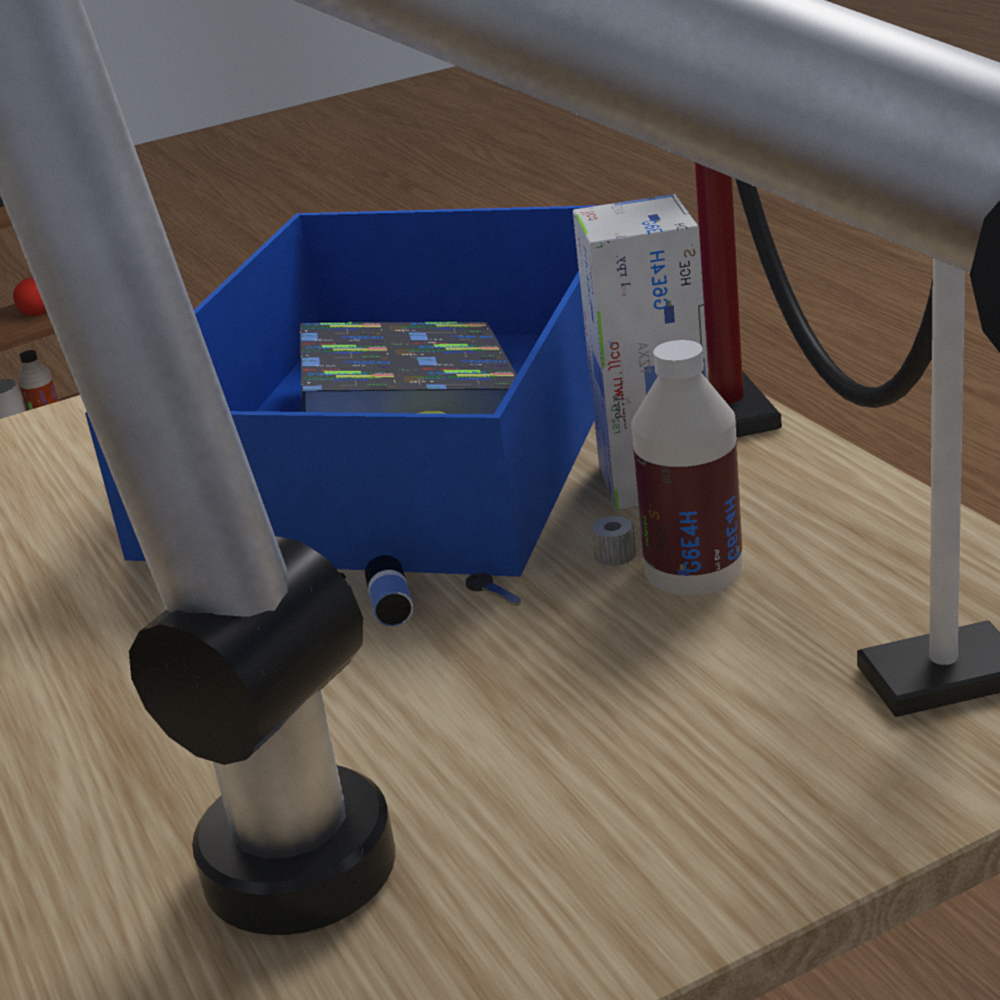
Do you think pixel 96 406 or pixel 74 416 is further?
pixel 74 416

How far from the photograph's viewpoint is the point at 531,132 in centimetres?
513.3

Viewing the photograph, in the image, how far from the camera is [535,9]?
1.672 ft

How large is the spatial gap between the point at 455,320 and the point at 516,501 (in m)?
0.42

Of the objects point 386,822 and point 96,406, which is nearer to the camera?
point 96,406

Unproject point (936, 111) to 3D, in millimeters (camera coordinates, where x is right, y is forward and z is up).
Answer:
(125, 465, 112)

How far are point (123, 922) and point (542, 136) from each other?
446.4cm

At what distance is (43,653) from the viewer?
1081mm

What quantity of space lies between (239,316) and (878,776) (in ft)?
2.28

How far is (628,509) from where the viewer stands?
45.51 inches

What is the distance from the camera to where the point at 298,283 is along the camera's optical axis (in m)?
1.45

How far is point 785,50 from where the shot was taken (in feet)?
1.58

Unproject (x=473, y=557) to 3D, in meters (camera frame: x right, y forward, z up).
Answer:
(-0.018, 1.096, -0.039)

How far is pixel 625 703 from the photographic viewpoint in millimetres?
955

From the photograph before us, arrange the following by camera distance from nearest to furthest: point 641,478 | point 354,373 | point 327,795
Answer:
1. point 327,795
2. point 641,478
3. point 354,373

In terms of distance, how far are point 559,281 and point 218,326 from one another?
0.998 feet

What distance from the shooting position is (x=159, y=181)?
16.904 feet
